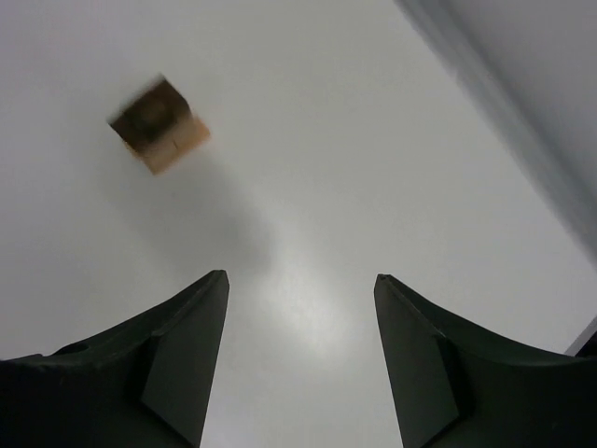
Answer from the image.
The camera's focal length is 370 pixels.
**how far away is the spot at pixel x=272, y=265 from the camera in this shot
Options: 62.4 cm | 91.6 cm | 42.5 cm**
42.5 cm

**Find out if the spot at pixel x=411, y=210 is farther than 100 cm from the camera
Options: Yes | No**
No

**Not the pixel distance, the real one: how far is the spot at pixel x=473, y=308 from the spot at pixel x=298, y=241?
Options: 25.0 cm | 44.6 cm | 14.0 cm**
25.0 cm

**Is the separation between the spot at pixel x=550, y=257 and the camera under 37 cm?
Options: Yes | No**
No

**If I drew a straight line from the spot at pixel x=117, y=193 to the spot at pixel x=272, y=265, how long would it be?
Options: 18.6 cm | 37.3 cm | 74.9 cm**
18.6 cm

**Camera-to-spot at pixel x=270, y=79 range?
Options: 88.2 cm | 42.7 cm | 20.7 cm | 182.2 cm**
42.7 cm

